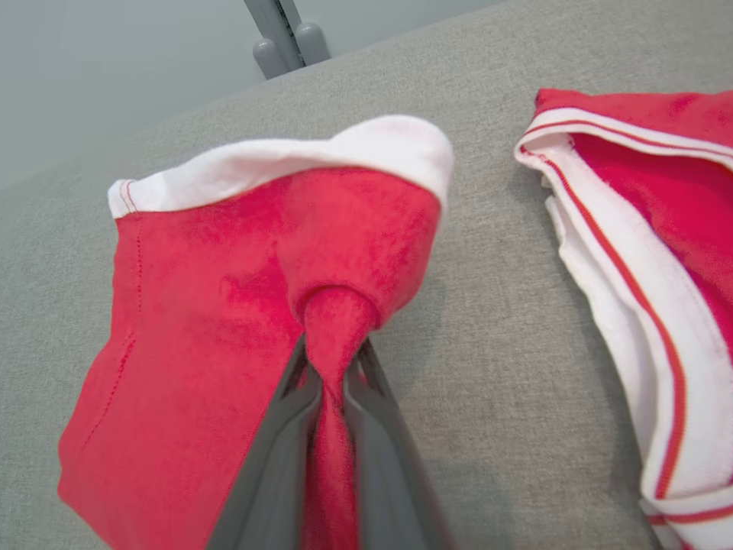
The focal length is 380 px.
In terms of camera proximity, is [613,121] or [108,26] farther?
[108,26]

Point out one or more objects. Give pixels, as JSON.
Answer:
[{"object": "cloth", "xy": [326, 336]}]

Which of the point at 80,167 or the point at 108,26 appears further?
the point at 108,26

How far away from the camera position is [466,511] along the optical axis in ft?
0.432

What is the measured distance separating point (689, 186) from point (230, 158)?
16.7 cm

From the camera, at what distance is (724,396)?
111 millimetres

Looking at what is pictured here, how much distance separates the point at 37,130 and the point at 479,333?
90.1cm

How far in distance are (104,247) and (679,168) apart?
0.320 meters

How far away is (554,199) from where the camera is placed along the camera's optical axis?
16.4cm

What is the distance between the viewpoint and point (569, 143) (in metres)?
0.170

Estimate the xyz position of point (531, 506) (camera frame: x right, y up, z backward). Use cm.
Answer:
(5.7, -8.0, -12.9)

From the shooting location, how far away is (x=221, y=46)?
0.581 metres

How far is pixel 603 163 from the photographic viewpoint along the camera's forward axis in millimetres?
167

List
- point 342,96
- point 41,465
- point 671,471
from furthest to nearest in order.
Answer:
point 342,96
point 41,465
point 671,471

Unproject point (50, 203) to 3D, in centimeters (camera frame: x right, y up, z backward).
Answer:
(-29.0, 6.7, -31.6)

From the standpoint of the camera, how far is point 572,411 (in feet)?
0.460

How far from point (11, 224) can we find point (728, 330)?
0.497m

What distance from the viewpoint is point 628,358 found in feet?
0.430
